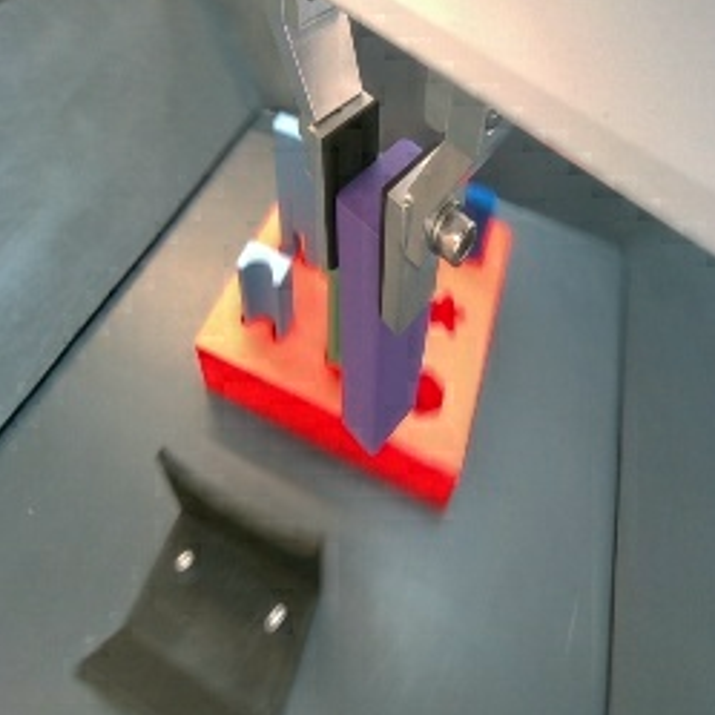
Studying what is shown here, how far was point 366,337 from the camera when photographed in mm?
167

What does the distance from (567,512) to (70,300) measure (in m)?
0.47

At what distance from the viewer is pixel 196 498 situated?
31.0 centimetres

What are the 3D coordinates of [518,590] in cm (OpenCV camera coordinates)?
(12.5, 13.6, 34.7)

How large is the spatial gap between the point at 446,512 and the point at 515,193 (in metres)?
0.33

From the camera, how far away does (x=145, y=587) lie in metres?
0.32

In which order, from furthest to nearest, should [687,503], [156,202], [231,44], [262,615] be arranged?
1. [231,44]
2. [156,202]
3. [687,503]
4. [262,615]

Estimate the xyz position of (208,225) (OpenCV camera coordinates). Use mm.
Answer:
(-170, -113, 506)

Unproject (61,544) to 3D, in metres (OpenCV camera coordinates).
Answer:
(-0.225, 0.107, 0.335)

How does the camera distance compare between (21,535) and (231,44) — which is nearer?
(21,535)

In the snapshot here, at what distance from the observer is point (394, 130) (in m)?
0.57

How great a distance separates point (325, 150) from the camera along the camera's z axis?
0.13 metres

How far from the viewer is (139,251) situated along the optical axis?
471 mm

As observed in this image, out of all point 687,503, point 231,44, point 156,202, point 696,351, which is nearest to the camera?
point 687,503

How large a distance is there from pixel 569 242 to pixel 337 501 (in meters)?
0.38

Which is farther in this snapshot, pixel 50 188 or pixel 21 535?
pixel 50 188

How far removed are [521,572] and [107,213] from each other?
46.3 centimetres

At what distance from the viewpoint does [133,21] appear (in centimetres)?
50.2

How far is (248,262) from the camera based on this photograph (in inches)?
13.64

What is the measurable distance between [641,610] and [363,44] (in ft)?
1.69

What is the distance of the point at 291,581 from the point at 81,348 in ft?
0.87

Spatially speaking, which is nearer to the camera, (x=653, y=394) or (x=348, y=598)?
(x=348, y=598)

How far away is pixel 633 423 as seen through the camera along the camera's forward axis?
0.41m
